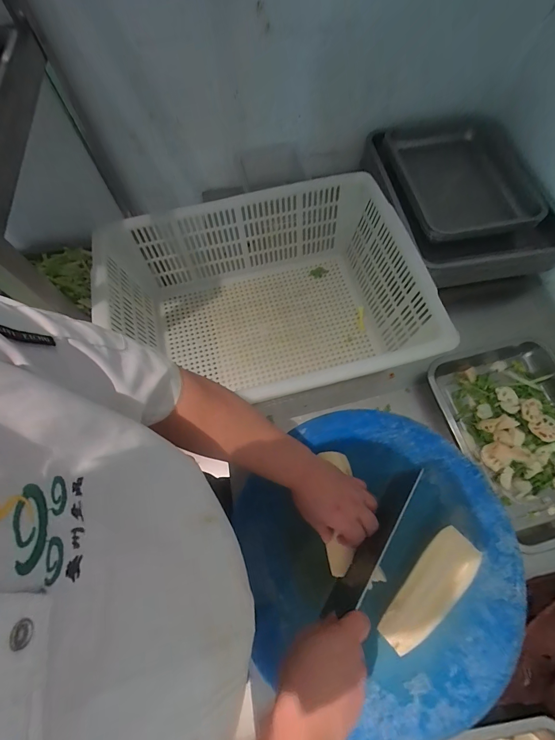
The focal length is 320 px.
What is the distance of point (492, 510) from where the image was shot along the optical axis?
48.6cm

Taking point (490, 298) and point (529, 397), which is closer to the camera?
point (529, 397)

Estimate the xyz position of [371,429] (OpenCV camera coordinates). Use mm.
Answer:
(158, 99, 535)

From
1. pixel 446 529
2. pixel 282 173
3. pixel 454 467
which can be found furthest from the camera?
pixel 282 173

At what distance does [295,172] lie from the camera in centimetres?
90.1

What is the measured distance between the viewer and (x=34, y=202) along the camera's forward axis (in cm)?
101.0

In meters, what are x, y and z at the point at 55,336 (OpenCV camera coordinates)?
(-0.160, -0.024, 0.230)

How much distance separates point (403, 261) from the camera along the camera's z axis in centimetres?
57.6

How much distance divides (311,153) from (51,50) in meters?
0.568

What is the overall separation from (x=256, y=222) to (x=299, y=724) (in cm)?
73.1

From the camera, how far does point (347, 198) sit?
2.159ft

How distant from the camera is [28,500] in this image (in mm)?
160

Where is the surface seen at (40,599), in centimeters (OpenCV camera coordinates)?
(-10.8, 10.5, 14.6)

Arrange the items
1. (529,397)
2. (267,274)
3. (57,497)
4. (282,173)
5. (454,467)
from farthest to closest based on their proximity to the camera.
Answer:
(282,173), (267,274), (529,397), (454,467), (57,497)

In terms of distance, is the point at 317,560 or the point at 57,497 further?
the point at 317,560

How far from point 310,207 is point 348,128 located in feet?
1.047

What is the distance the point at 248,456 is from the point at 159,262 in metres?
0.507

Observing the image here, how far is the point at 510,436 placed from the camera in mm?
575

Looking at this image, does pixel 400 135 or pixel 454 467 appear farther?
pixel 400 135

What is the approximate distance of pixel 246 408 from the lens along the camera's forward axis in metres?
0.378

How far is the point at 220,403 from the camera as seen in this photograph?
1.166 feet

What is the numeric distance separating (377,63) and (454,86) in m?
0.221

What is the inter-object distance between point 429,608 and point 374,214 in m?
0.643
